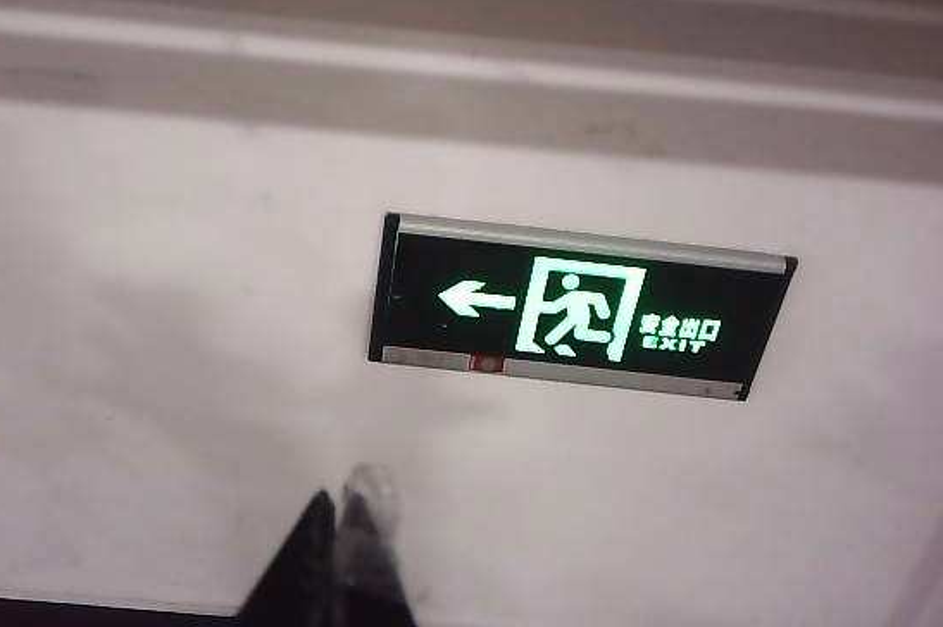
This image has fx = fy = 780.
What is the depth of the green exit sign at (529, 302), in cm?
74.8
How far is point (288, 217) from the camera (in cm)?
70.9
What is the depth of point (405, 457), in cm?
82.4
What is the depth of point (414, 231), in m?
0.710
